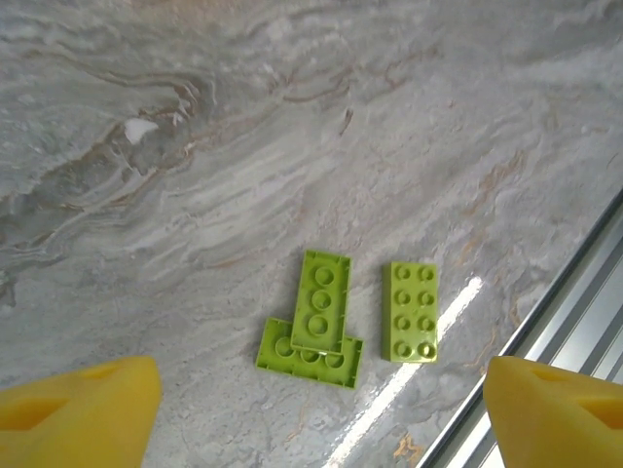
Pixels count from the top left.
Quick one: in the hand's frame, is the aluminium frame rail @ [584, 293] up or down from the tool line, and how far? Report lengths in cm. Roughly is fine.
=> Down by 10 centimetres
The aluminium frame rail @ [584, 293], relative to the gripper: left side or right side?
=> Right
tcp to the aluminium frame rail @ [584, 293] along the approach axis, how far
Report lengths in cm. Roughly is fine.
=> Roughly 18 centimetres
